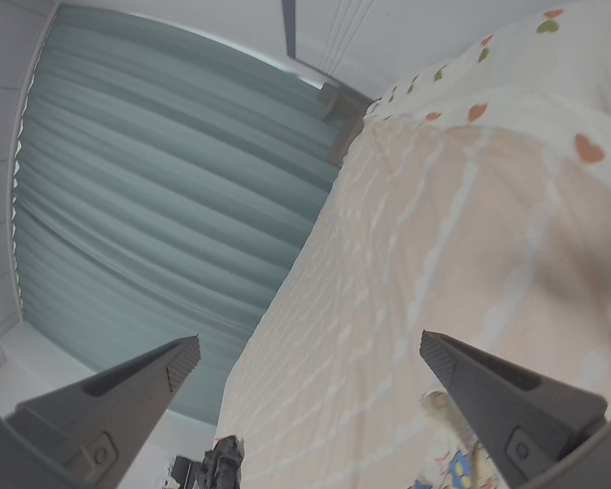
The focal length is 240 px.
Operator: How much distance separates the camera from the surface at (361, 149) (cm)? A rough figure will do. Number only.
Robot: 51
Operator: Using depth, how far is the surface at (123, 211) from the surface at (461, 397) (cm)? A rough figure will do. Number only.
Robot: 185
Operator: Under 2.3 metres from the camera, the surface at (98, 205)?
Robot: Yes.
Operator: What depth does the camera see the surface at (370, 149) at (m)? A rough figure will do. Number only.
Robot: 0.45
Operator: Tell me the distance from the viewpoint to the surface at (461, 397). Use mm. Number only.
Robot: 63
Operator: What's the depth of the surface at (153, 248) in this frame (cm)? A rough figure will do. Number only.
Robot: 147
